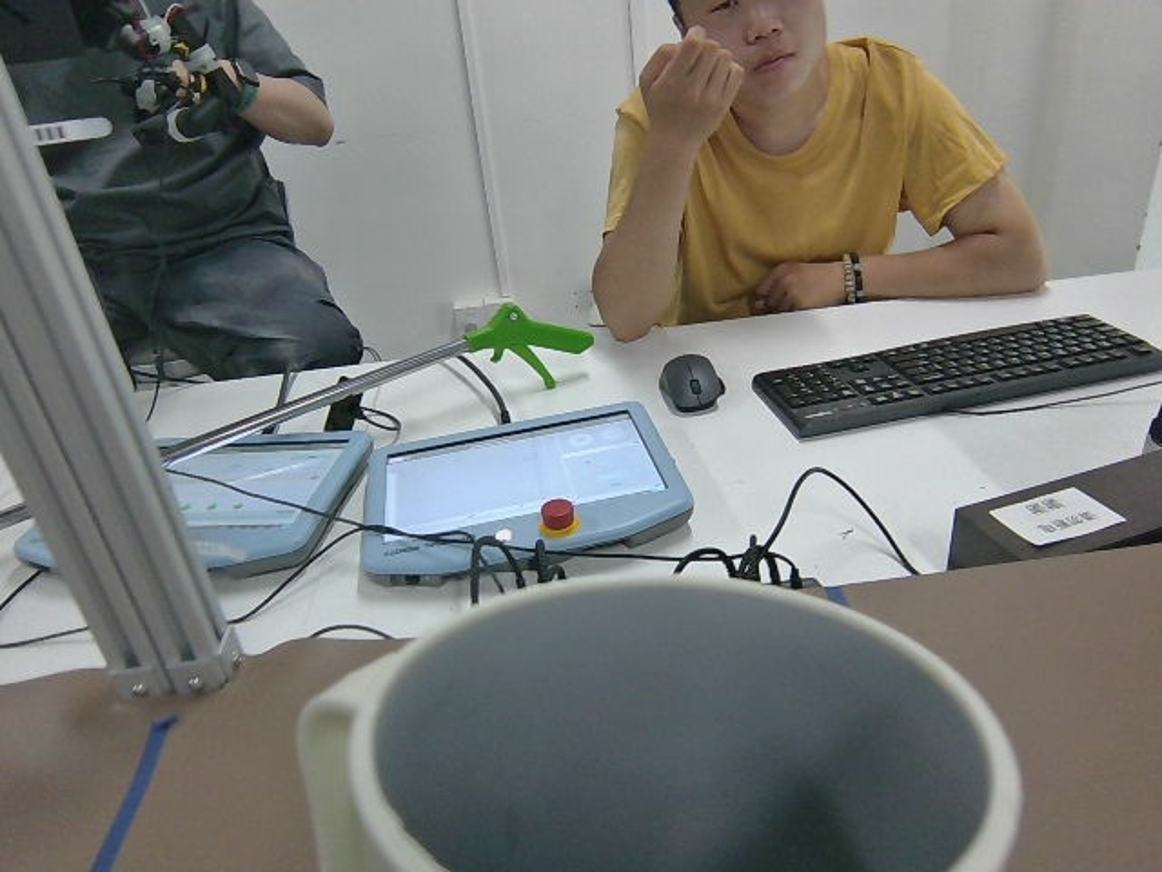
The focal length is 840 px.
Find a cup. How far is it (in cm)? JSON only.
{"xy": [643, 725], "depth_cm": 15.2}
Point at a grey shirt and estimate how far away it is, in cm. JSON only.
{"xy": [171, 198], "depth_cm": 132.7}
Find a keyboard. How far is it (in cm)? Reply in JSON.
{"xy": [963, 371], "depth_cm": 93.2}
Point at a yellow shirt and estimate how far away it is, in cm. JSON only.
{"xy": [897, 146], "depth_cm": 113.3}
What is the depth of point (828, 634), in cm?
14.0
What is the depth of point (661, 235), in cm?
102.9
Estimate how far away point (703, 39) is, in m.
0.892
